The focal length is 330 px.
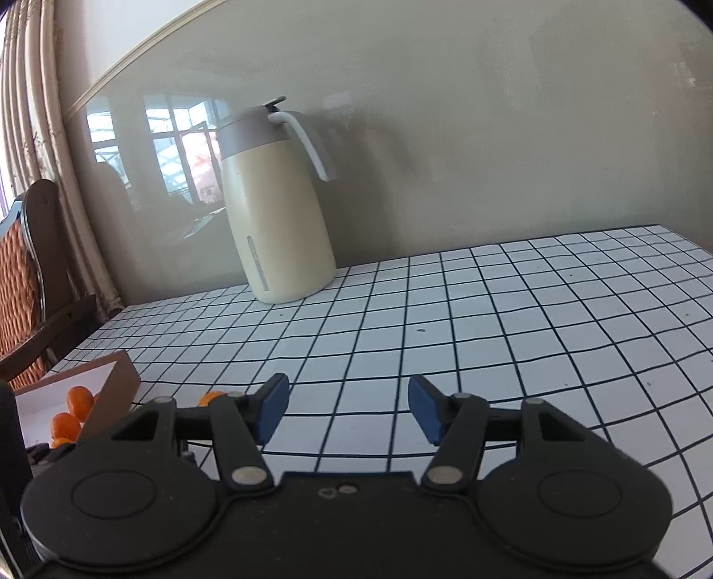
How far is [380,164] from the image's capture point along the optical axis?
47.8cm

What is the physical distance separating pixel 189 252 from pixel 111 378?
393 millimetres

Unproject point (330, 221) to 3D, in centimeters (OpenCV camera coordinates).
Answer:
(-3.3, -13.4, 53.2)

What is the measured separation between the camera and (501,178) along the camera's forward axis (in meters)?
0.448

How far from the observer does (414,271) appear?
444 mm

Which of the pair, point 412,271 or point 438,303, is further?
point 412,271

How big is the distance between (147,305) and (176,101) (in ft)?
1.423

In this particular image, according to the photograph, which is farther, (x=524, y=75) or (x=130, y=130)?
(x=130, y=130)

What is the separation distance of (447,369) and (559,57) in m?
0.511

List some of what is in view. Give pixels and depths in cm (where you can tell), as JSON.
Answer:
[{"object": "box", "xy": [120, 379], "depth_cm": 29.8}, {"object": "orange", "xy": [210, 398]}]

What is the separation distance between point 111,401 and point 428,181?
50.7 cm

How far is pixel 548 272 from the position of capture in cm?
34.7

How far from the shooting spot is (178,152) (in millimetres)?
527

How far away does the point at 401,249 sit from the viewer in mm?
529

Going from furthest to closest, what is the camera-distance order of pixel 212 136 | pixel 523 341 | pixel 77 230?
pixel 77 230 → pixel 212 136 → pixel 523 341

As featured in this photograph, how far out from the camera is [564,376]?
0.204 meters

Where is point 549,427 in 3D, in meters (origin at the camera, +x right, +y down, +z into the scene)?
(0.053, 0.033, 0.073)

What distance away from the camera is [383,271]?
471 millimetres
